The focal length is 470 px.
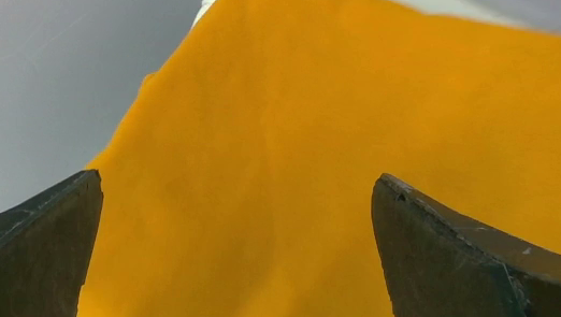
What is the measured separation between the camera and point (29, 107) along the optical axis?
30.7 centimetres

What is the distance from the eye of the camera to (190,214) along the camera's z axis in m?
0.234

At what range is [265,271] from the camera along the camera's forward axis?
0.229 meters

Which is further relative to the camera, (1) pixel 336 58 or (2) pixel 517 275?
(1) pixel 336 58

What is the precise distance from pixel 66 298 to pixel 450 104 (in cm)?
20.3

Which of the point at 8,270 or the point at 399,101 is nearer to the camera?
the point at 8,270

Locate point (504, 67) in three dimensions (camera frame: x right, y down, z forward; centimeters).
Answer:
(11.6, -4.8, 25.1)

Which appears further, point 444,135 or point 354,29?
point 354,29

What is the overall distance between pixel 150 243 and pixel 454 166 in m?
0.153

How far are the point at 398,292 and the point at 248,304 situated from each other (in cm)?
10.9

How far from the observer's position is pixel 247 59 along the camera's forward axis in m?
0.265

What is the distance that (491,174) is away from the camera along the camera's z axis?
0.233 m

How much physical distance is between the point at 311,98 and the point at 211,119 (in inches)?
2.22

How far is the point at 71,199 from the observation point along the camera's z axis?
122mm

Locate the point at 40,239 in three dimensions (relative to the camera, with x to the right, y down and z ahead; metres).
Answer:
(-0.055, 0.019, 0.102)

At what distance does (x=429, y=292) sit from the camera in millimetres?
110

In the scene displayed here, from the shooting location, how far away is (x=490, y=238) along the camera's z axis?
9.9cm

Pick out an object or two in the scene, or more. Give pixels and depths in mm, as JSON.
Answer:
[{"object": "folded orange-yellow cloth t-shirt", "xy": [434, 170], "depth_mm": 238}, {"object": "orange-yellow shirt", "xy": [413, 104], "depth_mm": 251}]
